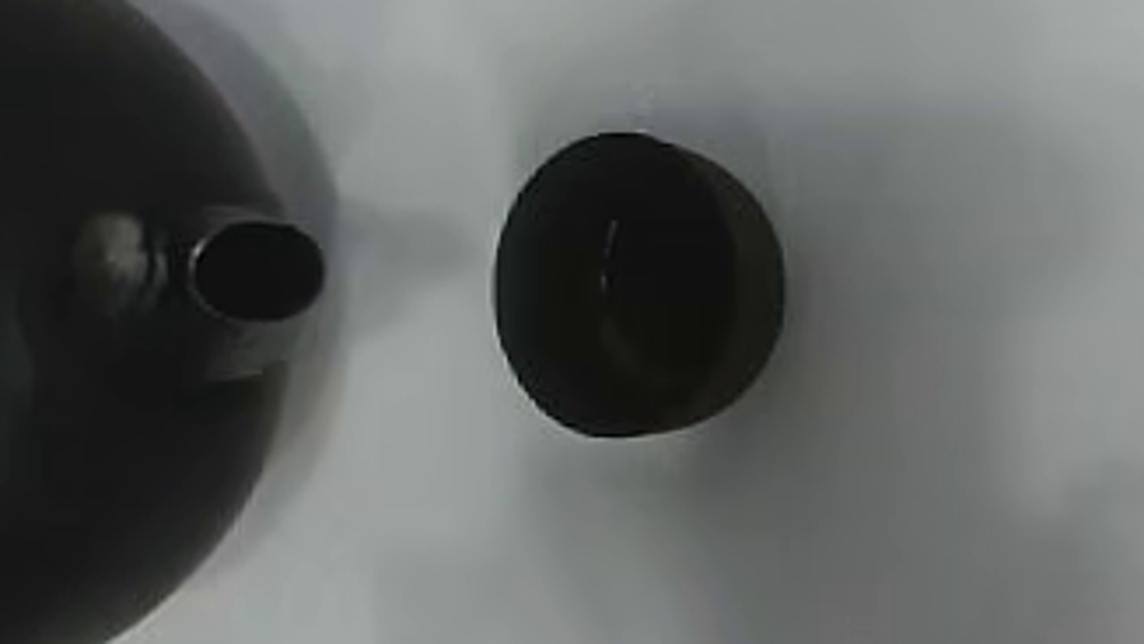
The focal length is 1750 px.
the round bowl width across (cm): 4.8
the round bowl z distance from camera (cm): 30.1
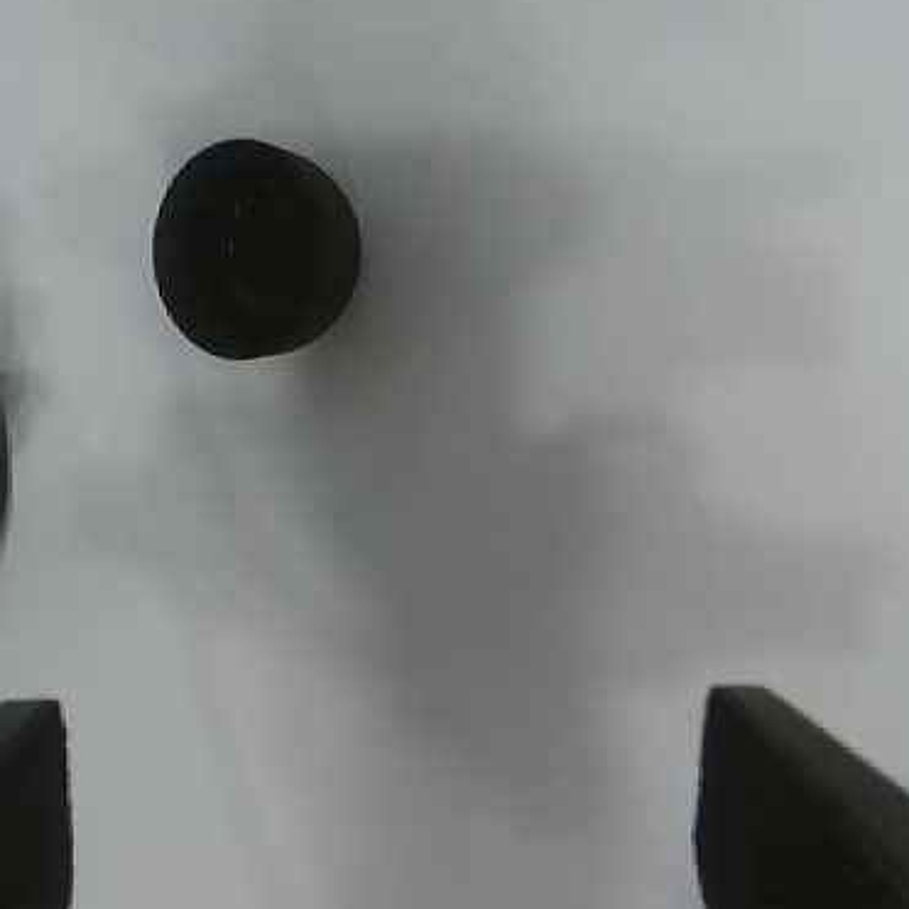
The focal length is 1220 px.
the teacup width across (cm): 4.9
the teacup z distance from camera (cm): 29.5
